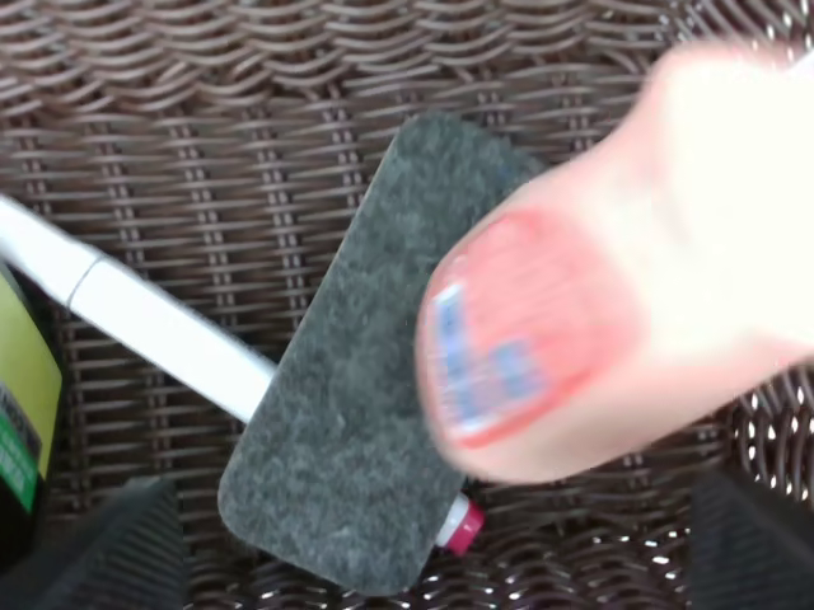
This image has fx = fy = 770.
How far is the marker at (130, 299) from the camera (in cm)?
18.4
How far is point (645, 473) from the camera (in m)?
0.208
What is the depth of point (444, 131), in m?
0.188
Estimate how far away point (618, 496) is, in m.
0.208
